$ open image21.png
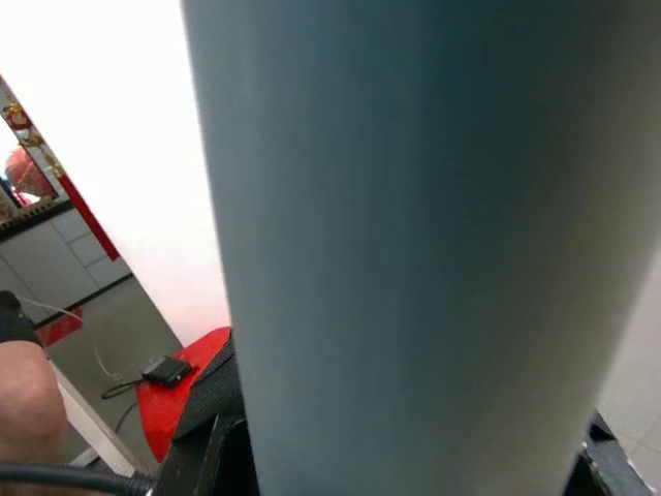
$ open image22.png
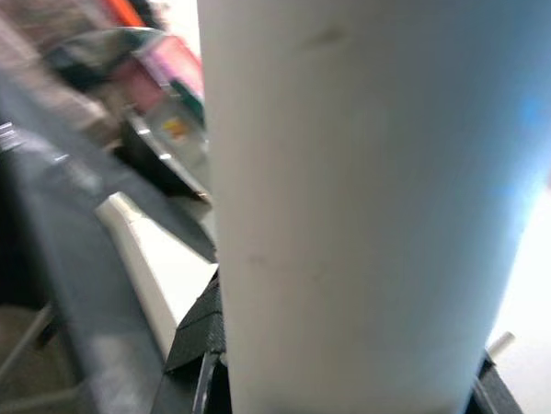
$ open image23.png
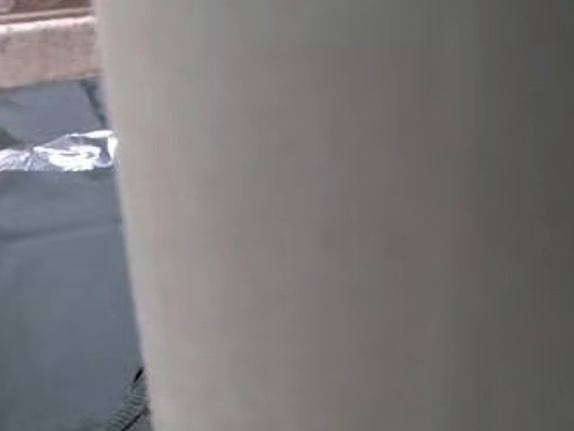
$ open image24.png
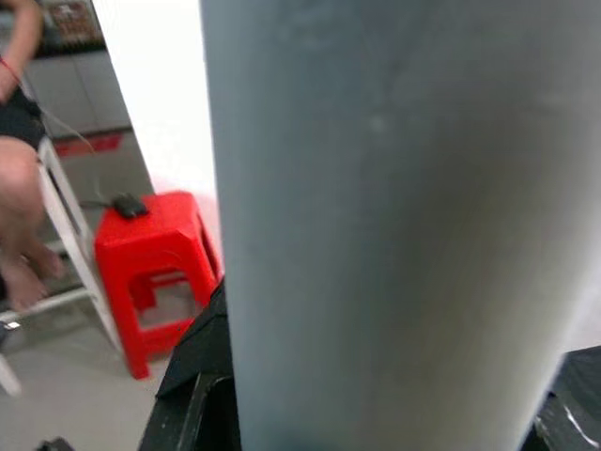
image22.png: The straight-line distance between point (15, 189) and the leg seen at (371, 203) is 56.5 centimetres.
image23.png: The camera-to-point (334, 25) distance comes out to 4.6 centimetres.
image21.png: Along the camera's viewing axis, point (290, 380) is 6.1 centimetres out.
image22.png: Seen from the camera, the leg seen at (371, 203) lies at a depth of 4.6 centimetres.
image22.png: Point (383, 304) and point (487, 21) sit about 3.6 centimetres from each other.
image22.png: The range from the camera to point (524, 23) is 3.9 centimetres.
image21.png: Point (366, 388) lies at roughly 5.7 centimetres from the camera.
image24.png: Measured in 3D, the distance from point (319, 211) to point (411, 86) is 1.8 centimetres.
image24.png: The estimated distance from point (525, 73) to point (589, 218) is 2.1 centimetres.
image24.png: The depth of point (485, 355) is 5.2 centimetres.
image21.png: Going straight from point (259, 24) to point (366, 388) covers 4.8 centimetres.
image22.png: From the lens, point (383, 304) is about 5.1 centimetres away.
